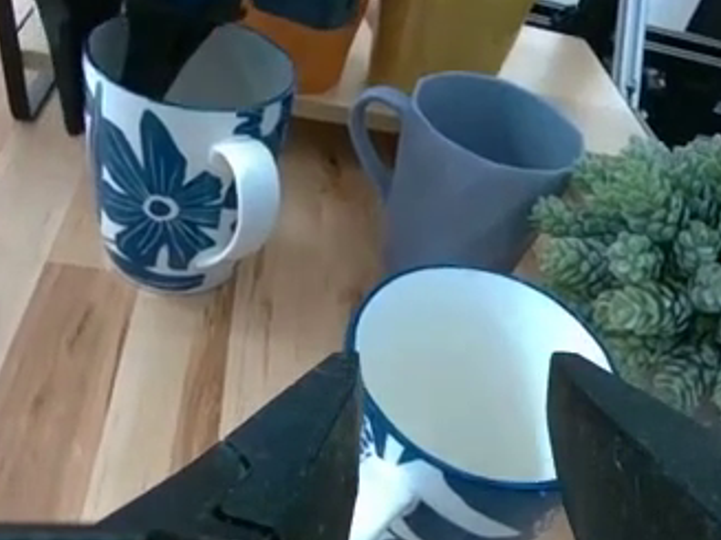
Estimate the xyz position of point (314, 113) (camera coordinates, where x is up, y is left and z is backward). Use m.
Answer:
(0.093, 0.027, -0.426)

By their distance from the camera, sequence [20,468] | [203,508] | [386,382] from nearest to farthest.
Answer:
[203,508]
[386,382]
[20,468]

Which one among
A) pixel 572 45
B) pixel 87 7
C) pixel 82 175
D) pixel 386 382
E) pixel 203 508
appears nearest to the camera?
pixel 203 508

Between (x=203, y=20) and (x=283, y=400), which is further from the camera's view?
(x=203, y=20)

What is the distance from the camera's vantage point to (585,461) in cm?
8.9

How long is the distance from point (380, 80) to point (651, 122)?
467 mm

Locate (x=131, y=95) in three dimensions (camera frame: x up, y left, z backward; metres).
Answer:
(0.064, 0.084, -0.268)

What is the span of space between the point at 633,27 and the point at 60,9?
0.53 metres

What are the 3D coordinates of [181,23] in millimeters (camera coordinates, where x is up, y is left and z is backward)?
(97, 69, -281)

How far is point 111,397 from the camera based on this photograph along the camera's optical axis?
29.6cm

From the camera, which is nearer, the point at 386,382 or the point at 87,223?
the point at 386,382

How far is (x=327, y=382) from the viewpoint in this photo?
94 mm

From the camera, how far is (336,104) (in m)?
0.42

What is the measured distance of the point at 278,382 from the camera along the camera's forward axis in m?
0.32

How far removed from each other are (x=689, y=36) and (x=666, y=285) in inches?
24.41

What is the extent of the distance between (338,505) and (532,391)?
0.14 metres

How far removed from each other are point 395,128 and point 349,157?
46 millimetres

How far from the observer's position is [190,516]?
6.1cm

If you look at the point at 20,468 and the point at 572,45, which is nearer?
the point at 20,468

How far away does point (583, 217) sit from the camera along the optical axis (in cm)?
30.8

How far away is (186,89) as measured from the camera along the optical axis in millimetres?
333

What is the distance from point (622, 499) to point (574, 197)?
10.29 inches

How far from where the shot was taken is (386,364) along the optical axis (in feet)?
0.67
